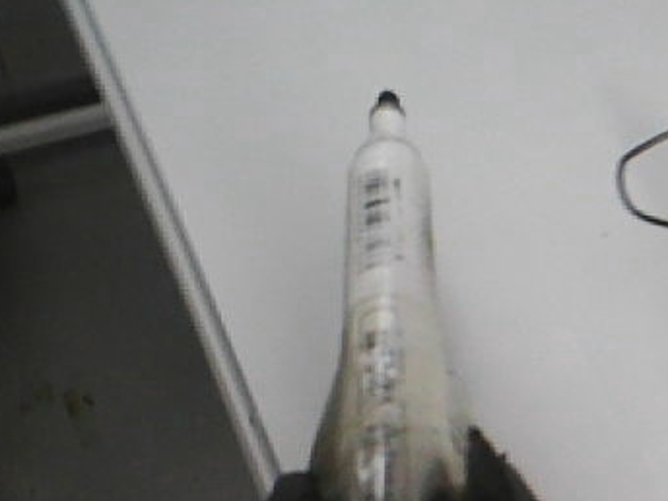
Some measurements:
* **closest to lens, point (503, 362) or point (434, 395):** point (434, 395)
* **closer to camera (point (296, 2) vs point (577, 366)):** point (577, 366)
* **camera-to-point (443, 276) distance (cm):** 33.2
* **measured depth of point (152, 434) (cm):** 108.4
